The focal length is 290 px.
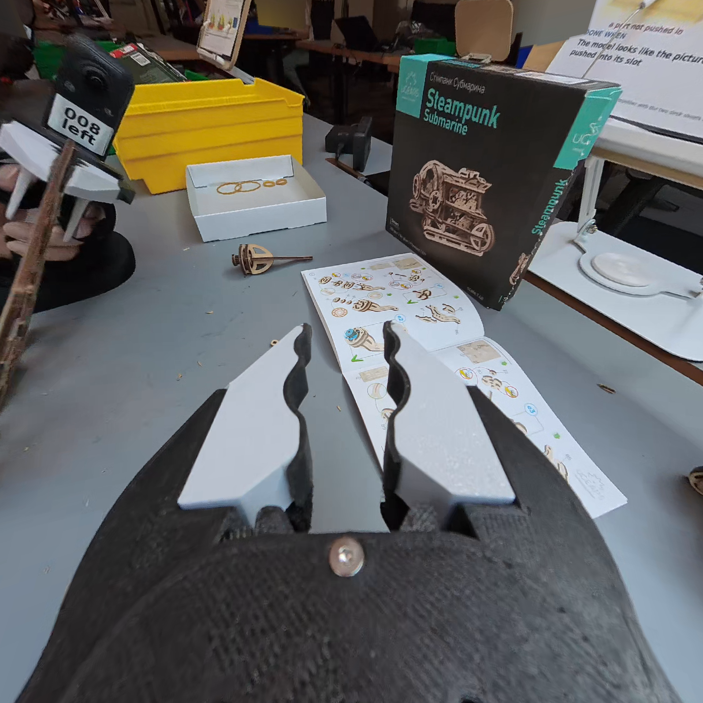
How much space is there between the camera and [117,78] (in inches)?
9.95

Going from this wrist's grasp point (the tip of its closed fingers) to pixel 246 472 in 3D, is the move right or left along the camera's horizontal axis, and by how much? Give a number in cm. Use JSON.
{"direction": "left", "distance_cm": 2.3}

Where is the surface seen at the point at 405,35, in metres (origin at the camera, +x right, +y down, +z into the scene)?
(0.376, -2.214, 2.067)

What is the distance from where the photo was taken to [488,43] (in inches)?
61.87

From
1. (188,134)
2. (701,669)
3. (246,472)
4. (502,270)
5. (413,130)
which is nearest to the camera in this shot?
(246,472)

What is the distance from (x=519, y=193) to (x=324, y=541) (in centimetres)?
27.4

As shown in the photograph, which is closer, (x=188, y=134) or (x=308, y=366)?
(x=308, y=366)

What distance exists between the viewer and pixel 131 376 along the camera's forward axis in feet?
0.796

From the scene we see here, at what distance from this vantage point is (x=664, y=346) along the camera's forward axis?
0.269 meters

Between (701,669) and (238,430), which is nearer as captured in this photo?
(238,430)

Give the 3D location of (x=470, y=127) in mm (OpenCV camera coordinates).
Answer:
(99, -186, 245)

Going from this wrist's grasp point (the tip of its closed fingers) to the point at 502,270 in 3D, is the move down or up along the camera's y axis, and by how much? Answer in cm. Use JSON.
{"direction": "up", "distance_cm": 6.2}

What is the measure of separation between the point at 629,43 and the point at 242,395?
383 millimetres

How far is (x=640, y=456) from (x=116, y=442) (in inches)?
14.43

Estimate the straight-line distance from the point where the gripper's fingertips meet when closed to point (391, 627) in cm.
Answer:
12.3

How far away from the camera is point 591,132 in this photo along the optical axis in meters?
0.185

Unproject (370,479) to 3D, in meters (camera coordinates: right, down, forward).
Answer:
(0.013, 0.084, 0.194)

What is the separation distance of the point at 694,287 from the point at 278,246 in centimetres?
47.8

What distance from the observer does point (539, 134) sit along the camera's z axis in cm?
20.4

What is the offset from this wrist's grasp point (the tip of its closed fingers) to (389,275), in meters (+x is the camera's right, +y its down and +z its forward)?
(0.044, -0.071, 0.174)

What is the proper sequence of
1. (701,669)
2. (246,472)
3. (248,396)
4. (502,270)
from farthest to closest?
(502,270), (701,669), (248,396), (246,472)

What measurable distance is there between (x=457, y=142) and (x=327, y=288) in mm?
175

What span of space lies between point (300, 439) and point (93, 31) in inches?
114.21

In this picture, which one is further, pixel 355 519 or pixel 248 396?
pixel 355 519

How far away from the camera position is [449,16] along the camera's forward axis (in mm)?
2365

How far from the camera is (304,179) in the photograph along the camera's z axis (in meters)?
0.473

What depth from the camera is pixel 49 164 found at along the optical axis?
0.575ft
